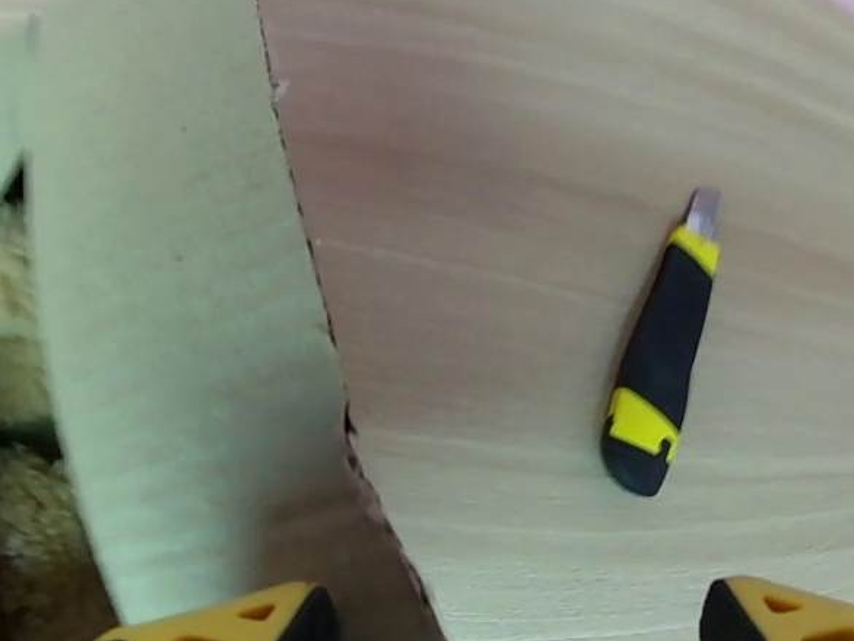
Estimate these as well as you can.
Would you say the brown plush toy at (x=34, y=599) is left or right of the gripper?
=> Looks like left.
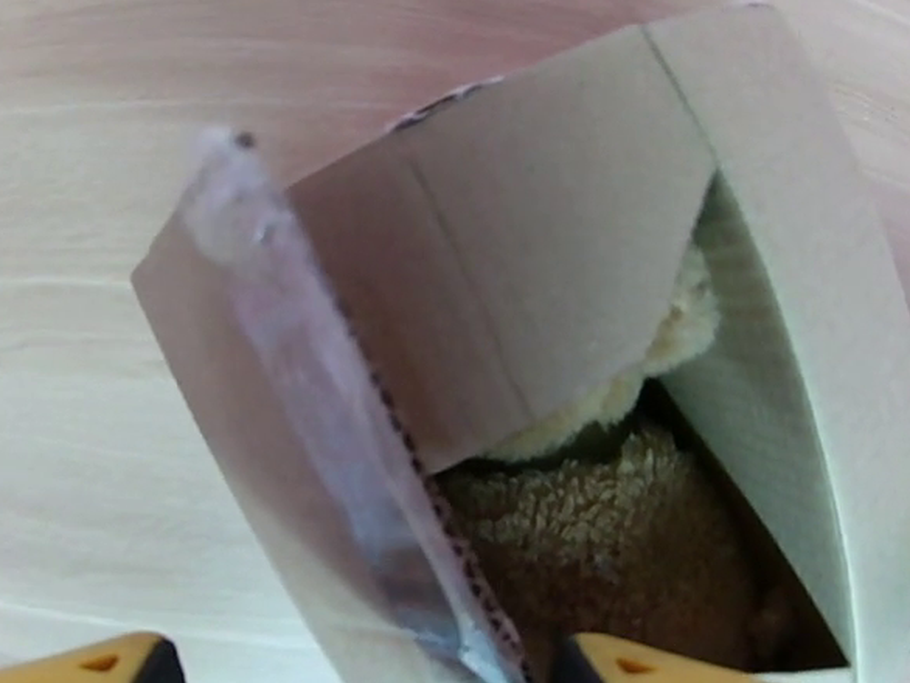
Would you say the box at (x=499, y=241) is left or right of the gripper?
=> Looks like right.
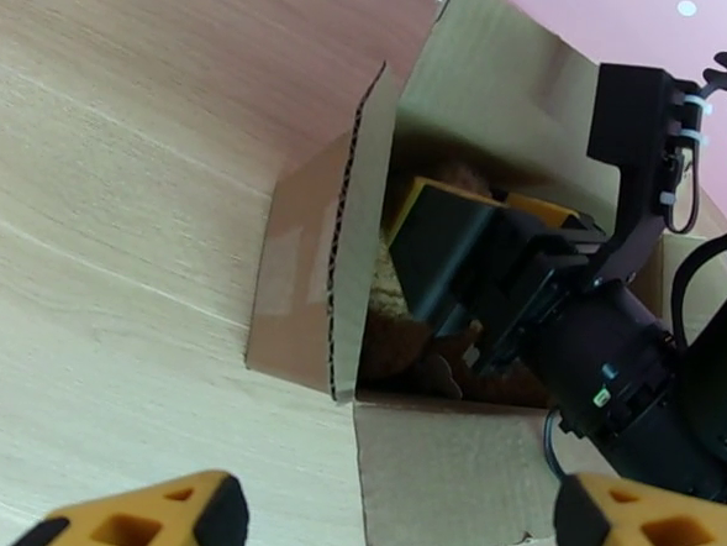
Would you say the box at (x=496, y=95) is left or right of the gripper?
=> Looks like right.
